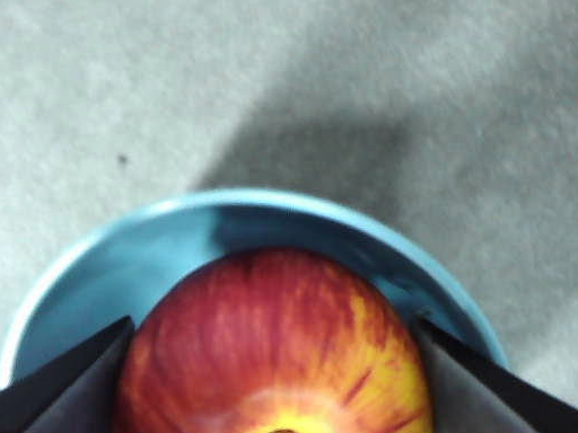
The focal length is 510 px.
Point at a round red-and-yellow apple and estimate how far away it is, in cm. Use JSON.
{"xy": [273, 354], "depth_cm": 9.5}
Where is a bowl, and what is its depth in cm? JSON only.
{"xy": [121, 270], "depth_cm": 13.4}
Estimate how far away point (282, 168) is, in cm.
15.4
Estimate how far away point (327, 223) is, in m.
0.134
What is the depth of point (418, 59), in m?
0.141
